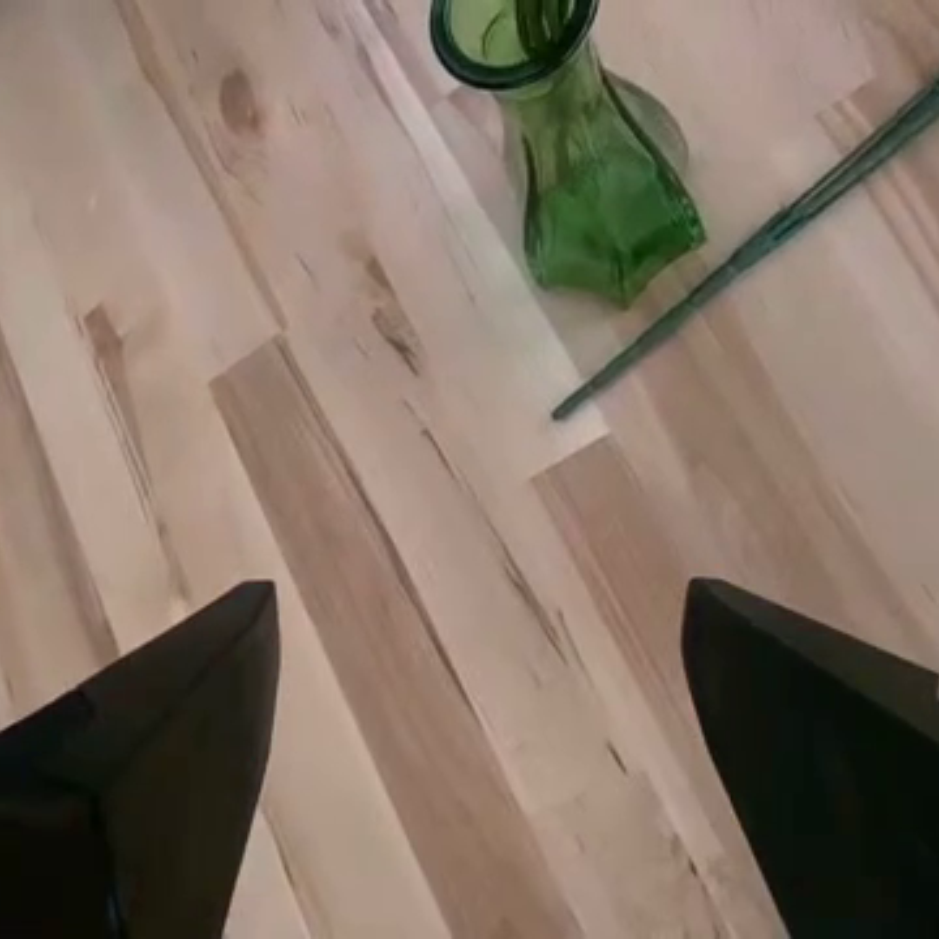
**Question:** The green vase located at (596, 147): lateral and vertical shift needed to align the TCP (mm)? Roughly is fine. Answer in JSON. Use signs: + is right and up.
**Answer:** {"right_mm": 40, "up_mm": 57}

**Question:** How far forward of the tool tip is the green vase located at (596, 147), along the tool axis (mm)? Roughly is fine. Answer in JSON.
**Answer:** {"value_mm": 150}

